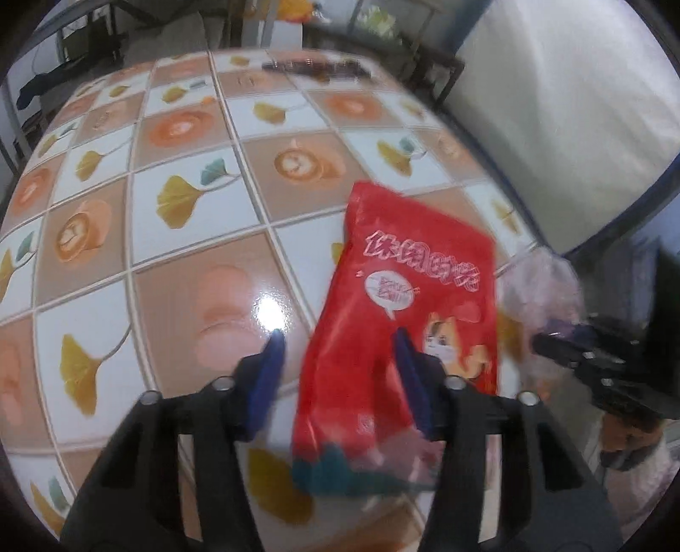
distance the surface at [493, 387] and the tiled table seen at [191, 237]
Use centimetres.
23.0
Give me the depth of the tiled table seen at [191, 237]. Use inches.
5.9
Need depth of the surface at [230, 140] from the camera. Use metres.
0.198
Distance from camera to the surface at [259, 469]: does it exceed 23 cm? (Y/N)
N
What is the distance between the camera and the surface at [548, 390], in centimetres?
17.0
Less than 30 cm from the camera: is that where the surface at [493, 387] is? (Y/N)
Y
